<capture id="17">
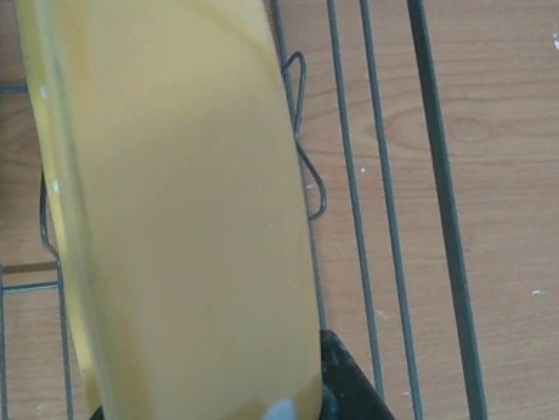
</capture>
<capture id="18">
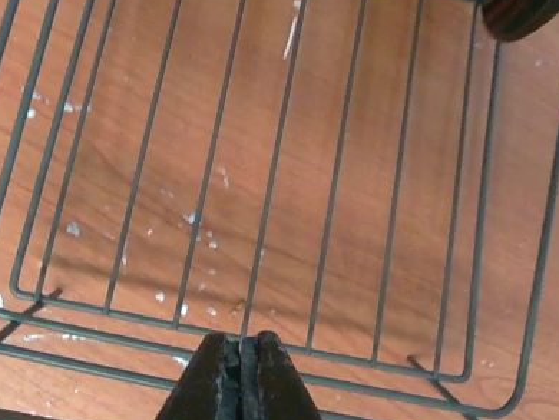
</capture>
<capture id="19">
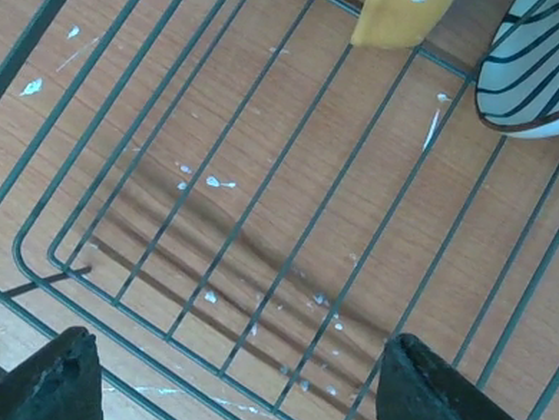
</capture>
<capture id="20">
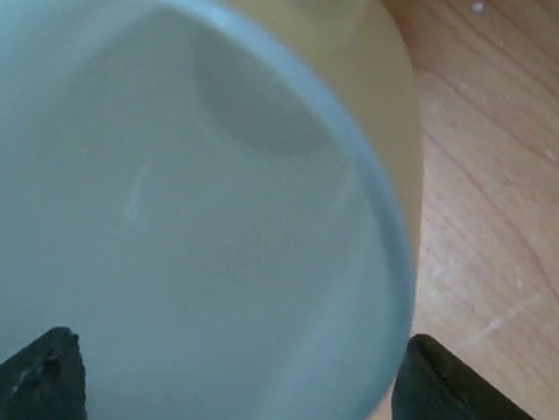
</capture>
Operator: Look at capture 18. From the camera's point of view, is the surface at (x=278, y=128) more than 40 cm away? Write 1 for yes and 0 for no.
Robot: 0
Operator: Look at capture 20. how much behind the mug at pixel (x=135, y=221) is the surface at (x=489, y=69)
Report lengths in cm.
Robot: Roughly 2.3 cm farther from the camera.
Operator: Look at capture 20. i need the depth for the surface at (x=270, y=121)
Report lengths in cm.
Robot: 16.0 cm, roughly.
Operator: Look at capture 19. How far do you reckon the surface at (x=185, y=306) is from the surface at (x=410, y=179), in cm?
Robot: roughly 13.4 cm
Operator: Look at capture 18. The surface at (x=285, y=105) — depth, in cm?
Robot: Depth: 28.3 cm.
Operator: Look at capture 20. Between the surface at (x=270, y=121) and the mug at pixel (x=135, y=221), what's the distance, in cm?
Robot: About 5.4 cm, straight-line.
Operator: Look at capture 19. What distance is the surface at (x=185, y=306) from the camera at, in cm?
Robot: Maybe 29.0 cm.
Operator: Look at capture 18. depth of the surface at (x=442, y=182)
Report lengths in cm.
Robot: 29.9 cm, roughly.
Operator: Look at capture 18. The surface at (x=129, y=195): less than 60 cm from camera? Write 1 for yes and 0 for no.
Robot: 1
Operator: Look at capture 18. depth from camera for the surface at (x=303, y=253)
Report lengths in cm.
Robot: Estimated at 28.2 cm.
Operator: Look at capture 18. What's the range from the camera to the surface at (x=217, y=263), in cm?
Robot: Close to 27.3 cm.
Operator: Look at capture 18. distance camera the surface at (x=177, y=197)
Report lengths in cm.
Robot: The depth is 27.1 cm.
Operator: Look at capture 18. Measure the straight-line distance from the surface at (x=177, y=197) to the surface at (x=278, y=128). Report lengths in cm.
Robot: approx 6.1 cm
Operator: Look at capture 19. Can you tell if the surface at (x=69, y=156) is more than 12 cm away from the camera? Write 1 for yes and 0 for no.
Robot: 1
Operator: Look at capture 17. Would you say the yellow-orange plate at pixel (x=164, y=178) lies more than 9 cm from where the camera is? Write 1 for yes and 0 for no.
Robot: 0
